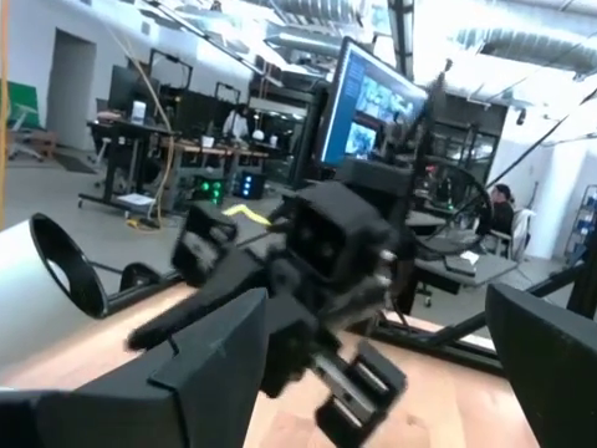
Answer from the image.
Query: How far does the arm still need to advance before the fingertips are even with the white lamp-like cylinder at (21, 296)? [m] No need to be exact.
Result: Approx. 0.17 meters.
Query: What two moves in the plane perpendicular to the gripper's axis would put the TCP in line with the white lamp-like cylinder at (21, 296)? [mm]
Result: It's 251 millimeters to the left and 96 millimeters down in the gripper's frame.
